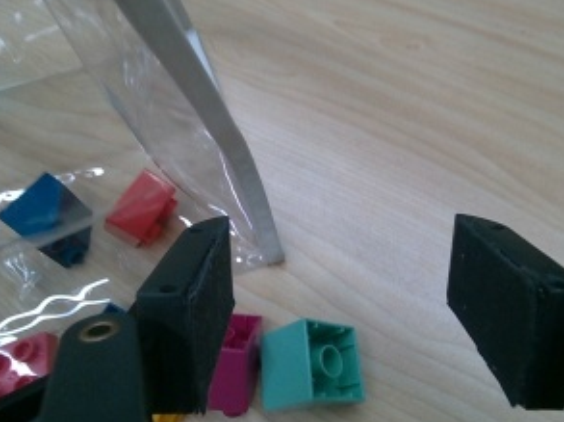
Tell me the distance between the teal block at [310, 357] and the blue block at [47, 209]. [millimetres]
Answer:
145 millimetres.
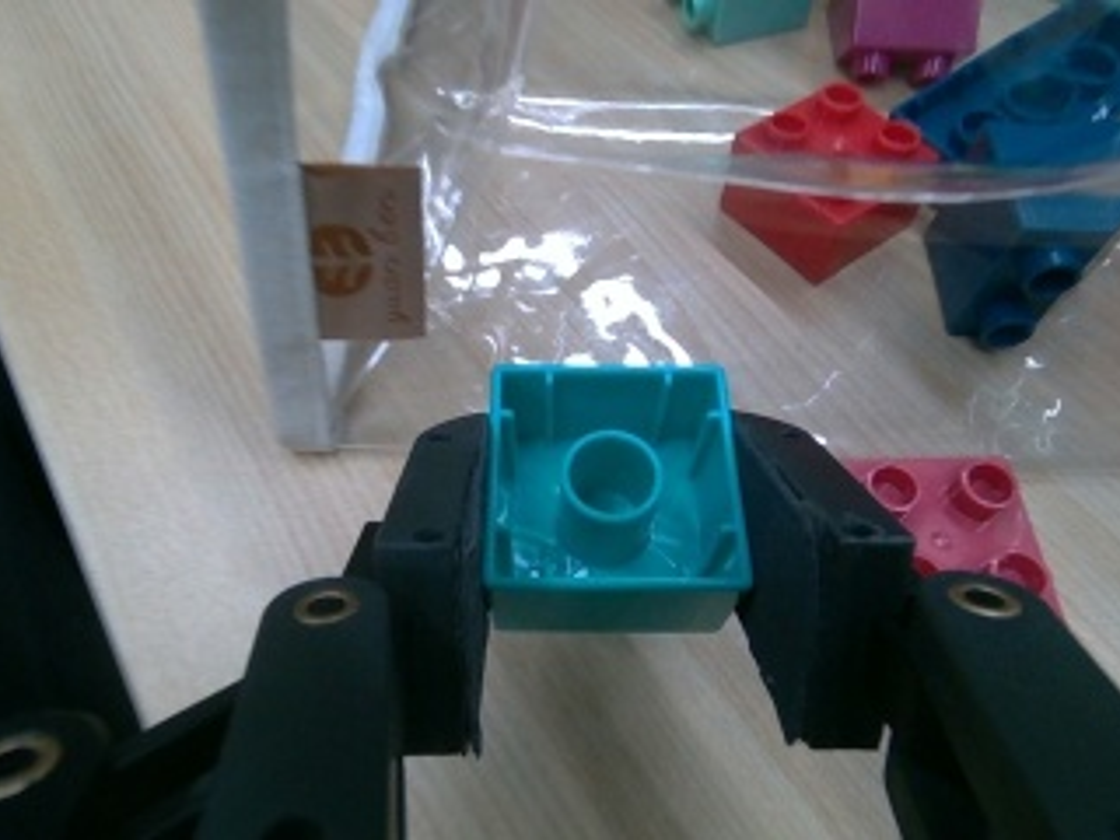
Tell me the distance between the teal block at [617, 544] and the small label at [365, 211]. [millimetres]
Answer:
65 millimetres.
